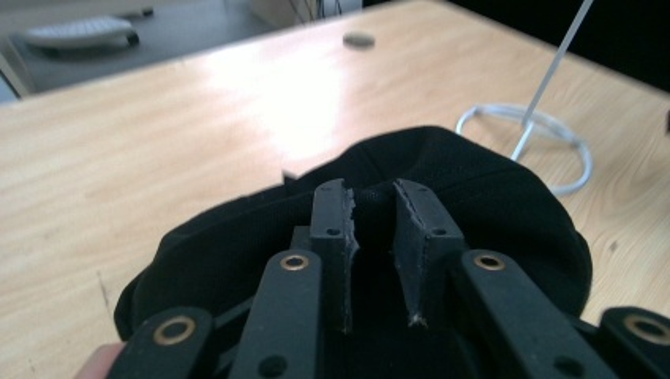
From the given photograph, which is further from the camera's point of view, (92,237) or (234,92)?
(234,92)

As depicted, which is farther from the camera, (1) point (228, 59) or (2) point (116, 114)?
(1) point (228, 59)

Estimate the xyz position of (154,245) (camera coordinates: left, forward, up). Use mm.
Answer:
(135, 254, -42)

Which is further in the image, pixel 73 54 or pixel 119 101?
pixel 73 54

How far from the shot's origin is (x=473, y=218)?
0.355ft

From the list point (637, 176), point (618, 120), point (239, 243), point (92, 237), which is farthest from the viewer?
point (618, 120)

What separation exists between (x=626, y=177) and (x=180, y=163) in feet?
1.415

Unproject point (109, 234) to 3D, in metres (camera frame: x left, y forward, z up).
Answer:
(0.171, 0.258, -0.034)

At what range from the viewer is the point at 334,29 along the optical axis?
0.531 meters

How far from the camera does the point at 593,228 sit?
29.1 centimetres

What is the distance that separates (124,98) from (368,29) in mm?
363

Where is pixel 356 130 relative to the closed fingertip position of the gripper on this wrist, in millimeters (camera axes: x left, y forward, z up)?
(-12, 251, 65)

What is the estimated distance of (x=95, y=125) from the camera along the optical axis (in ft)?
1.117

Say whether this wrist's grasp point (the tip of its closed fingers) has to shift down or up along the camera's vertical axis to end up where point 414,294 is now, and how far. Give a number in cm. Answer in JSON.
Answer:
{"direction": "down", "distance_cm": 2.3}

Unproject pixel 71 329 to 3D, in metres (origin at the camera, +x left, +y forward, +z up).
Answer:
(0.163, 0.211, -0.086)

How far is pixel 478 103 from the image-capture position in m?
0.412

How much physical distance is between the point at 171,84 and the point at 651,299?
0.493 m

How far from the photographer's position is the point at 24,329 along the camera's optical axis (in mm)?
209

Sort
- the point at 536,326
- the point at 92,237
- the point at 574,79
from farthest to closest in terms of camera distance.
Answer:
1. the point at 574,79
2. the point at 92,237
3. the point at 536,326

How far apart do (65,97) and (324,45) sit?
0.321 m

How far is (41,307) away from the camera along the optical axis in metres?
0.219

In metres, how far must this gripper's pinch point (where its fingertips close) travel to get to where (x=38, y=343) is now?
0.228

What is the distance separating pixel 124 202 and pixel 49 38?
1708mm

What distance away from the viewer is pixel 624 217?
0.303 metres

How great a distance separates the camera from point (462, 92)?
42.7cm

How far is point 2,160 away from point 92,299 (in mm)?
183

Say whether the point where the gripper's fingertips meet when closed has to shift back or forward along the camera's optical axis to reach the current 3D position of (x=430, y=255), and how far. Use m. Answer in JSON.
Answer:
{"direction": "back", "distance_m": 0.035}
